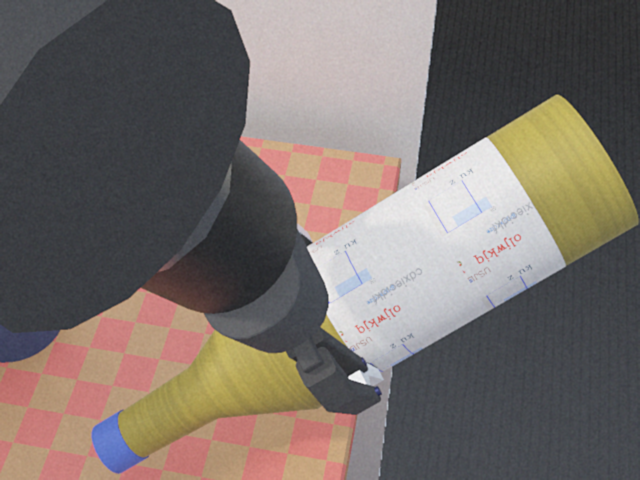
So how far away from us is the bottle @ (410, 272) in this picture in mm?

419 mm

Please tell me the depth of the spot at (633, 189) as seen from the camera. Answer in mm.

1746 mm

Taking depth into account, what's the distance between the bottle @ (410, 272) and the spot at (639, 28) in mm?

1818 mm

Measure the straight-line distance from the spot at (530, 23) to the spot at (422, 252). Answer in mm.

1752 mm

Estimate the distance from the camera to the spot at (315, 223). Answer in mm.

607 mm

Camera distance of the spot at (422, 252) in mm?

418 mm

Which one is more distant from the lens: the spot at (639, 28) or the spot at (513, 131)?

the spot at (639, 28)

